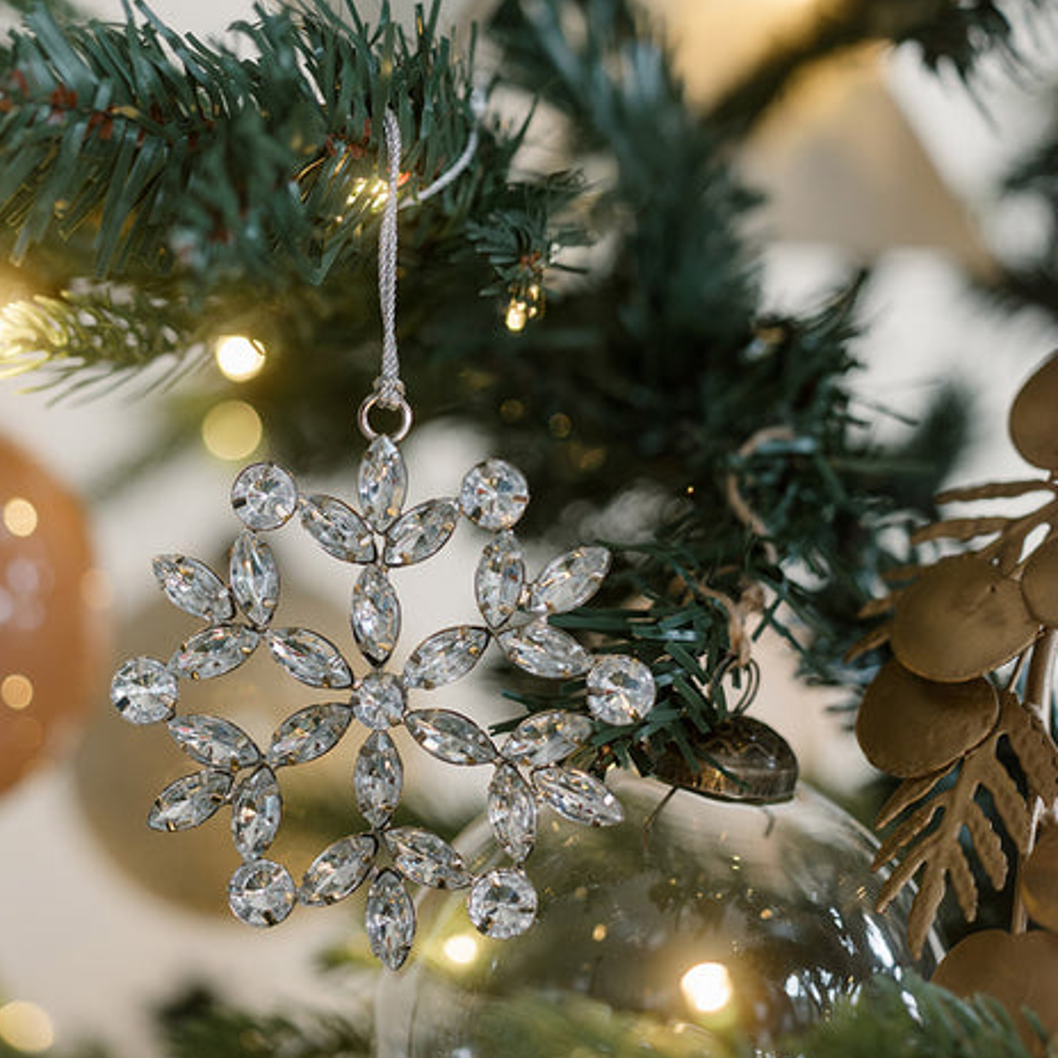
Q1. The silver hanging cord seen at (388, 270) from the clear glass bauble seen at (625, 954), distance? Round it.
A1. 12 cm

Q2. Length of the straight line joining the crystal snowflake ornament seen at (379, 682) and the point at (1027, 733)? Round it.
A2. 11 cm

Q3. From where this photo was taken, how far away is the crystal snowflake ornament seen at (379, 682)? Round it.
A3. 36 cm

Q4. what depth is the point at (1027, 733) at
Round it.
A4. 35 cm

